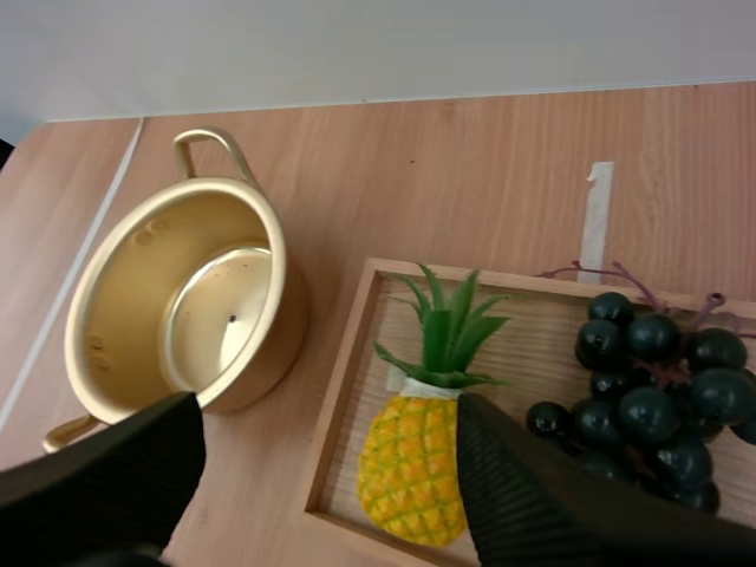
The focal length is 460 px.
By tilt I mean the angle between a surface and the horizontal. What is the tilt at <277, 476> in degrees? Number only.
0
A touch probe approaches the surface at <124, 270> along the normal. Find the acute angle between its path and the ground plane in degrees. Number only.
8
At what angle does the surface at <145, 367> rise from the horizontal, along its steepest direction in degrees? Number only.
79
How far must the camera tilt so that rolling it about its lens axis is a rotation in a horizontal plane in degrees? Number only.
31
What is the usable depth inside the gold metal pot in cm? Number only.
7.2
